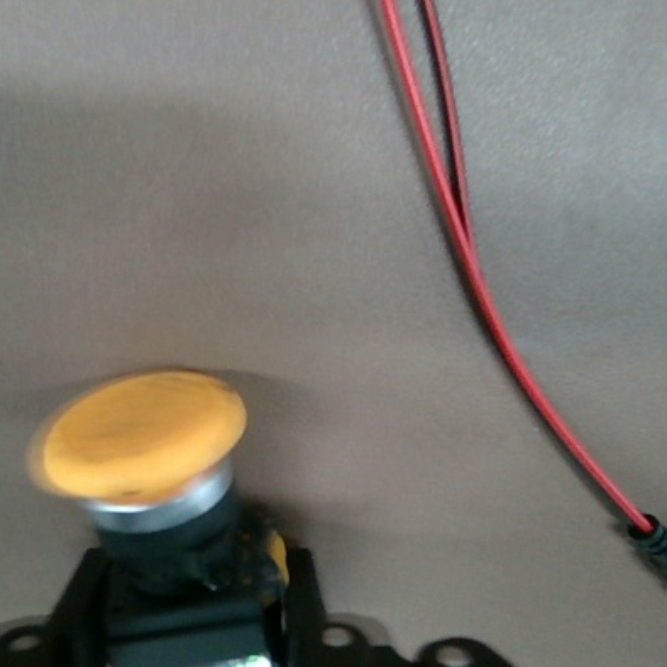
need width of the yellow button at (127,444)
4.0 cm.
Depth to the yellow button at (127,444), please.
12.4 cm.
